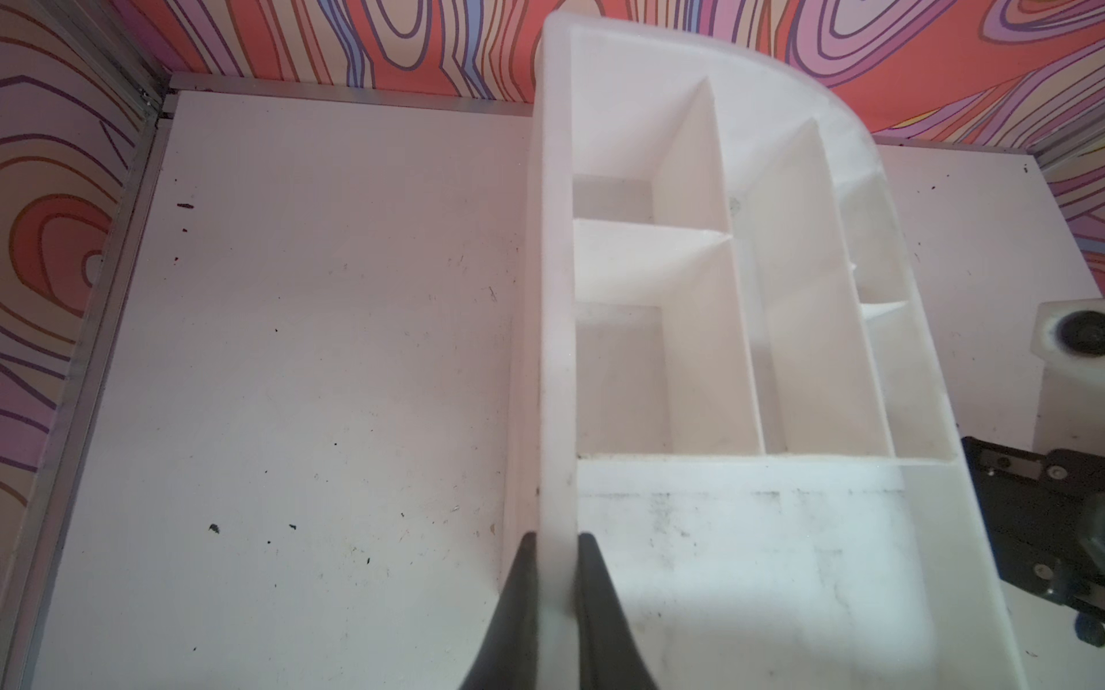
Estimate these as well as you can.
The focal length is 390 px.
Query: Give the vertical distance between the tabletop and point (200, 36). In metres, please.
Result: about 0.02 m
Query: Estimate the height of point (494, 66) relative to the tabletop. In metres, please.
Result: about 0.02 m
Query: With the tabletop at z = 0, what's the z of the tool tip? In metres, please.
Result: about 0.25 m
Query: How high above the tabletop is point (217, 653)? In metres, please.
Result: about 0.00 m
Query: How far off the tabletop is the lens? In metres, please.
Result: about 0.35 m
